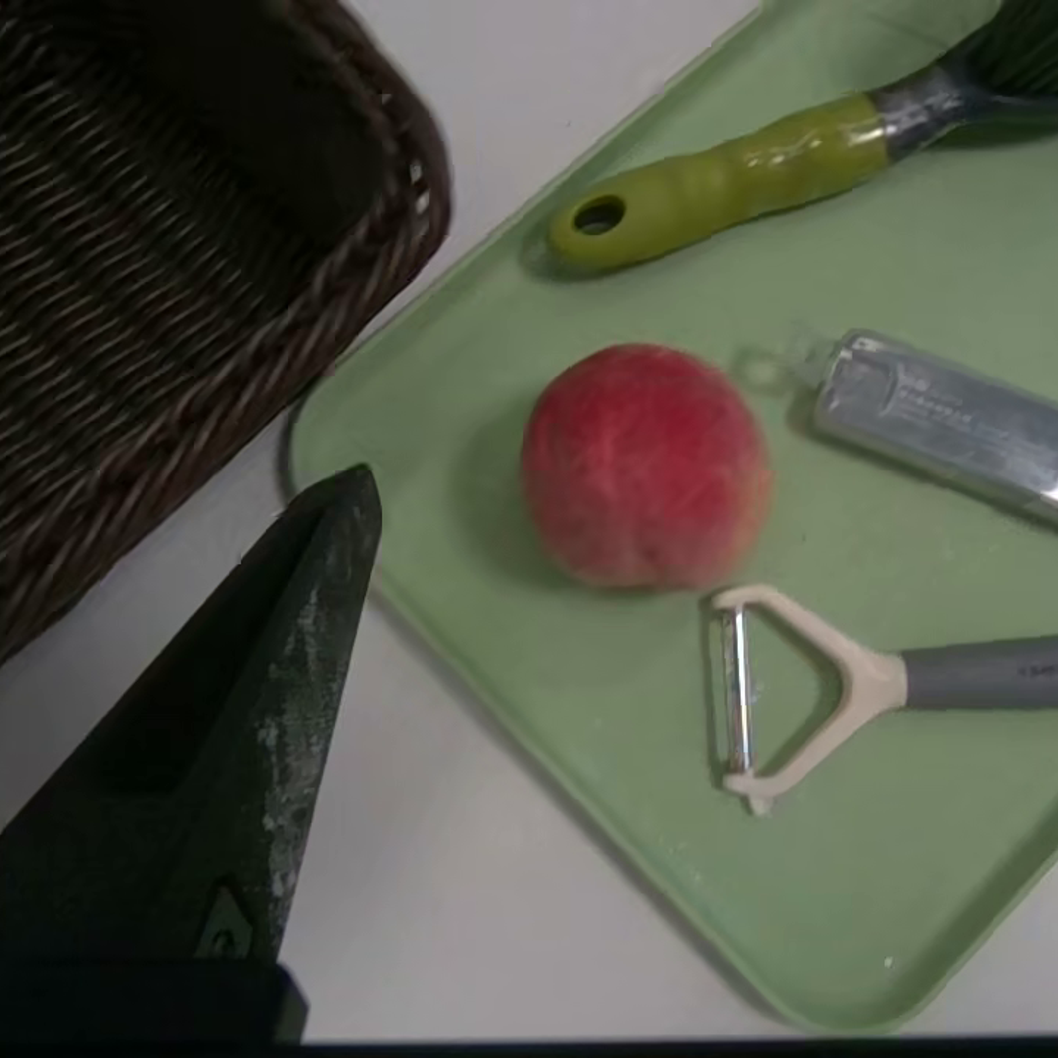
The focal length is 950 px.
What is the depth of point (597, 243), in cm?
30.3
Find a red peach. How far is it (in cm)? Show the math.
Location: (647, 479)
Edges: (520, 463), (769, 468)
Apparent span = sqrt((769 - 520)**2 + (468 - 463)**2) = 249 px
Actual span ~ 6.8 cm
Distance from the camera = focal length * actual span / apparent span = 950 * 6.8 / 249 = 25.9 cm
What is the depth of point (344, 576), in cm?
11.1
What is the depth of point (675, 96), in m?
0.33
